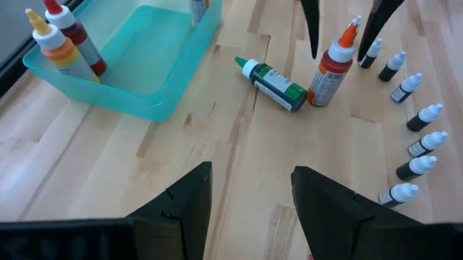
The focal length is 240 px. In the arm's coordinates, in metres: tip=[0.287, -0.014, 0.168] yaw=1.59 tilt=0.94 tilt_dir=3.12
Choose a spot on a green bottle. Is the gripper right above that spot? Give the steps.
Green bottle: pixel (273, 76)
Spot straight below the gripper: (237, 237)
Gap right in the image ≈ 0.049 m
Gap up in the image ≈ 0.192 m
Image right, in the arm's axes = (cos(yaw), sin(yaw)) = (cos(1.59), sin(1.59)) = (-0.019, 1.000)
Image up, in the arm's axes = (-sin(yaw), cos(yaw)) = (-1.000, -0.019)
Move = gap right * image right + gap up * image up = 0.049 * (-0.019, 1.000) + 0.192 * (-1.000, -0.019) = (-0.193, 0.045) m
Goal = tip + move = (0.287, -0.014) + (-0.193, 0.045) = (0.094, 0.031) m
Length of the move = sqrt((-0.193)^2 + 0.045^2) = 0.198 m
Lined up (within 0.02 m)? 0.198 >= 0.02, so no
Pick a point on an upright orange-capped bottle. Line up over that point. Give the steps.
Upright orange-capped bottle: pixel (332, 64)
Spot straight below the gripper: (237, 237)
Gap right in the image ≈ 0.106 m
Gap up in the image ≈ 0.167 m
Image right, in the arm's axes = (cos(yaw), sin(yaw)) = (cos(1.59), sin(1.59)) = (-0.019, 1.000)
Image up, in the arm's axes = (-sin(yaw), cos(yaw)) = (-1.000, -0.019)
Move = gap right * image right + gap up * image up = 0.106 * (-0.019, 1.000) + 0.167 * (-1.000, -0.019) = (-0.169, 0.103) m
Goal = tip + move = (0.287, -0.014) + (-0.169, 0.103) = (0.118, 0.089) m
Length of the move = sqrt((-0.169)^2 + 0.103^2) = 0.198 m
Lined up already (within 0.02 m)? 0.198 >= 0.02, so no
